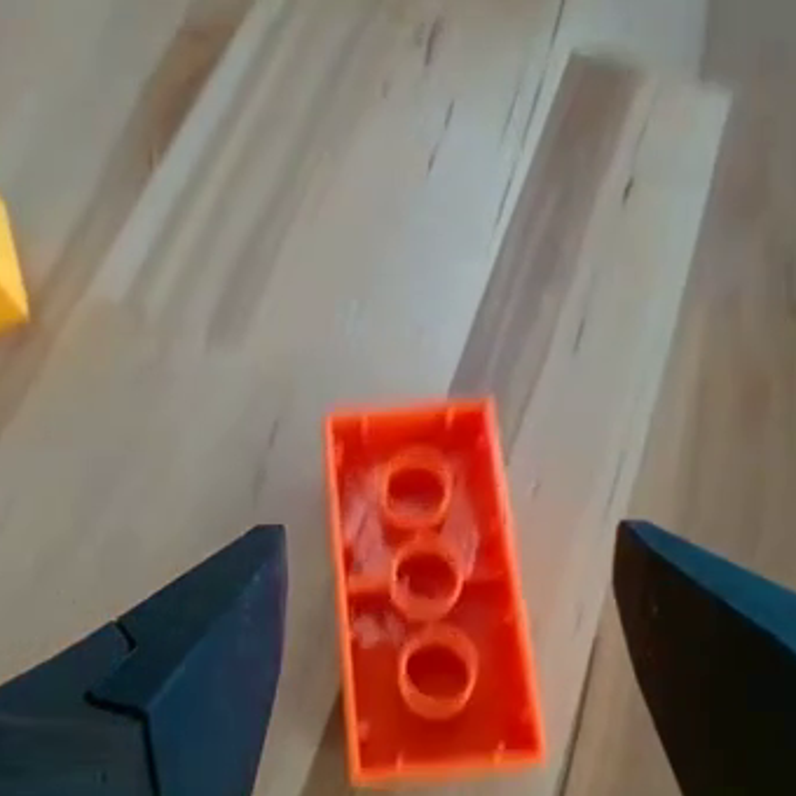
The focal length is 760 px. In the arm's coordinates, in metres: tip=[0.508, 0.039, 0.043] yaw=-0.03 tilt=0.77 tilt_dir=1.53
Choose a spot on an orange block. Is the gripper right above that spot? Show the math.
Orange block: at (436, 654)
Spot straight below the gripper: (440, 591)
Offset right in the image ≈ -0.001 m
Offset up in the image ≈ -0.011 m
Image right, in the arm's axes = (cos(yaw), sin(yaw)) = (cos(-0.03), sin(-0.03)) = (1.000, -0.030)
Image up, in the arm's axes = (-sin(yaw), cos(yaw)) = (0.030, 1.000)
Move = offset right · image right + offset up · image up = -0.001 · (1.000, -0.030) + (-0.011) · (0.030, 1.000) = (-0.001, -0.011) m
New position = tip + move = (0.508, 0.039) + (-0.001, -0.011) = (0.507, 0.028) m
Length of the move = √((-0.001)² + (-0.011)²) = 0.011 m
Lined up (within 0.02 m)? 0.011 < 0.02, so yes
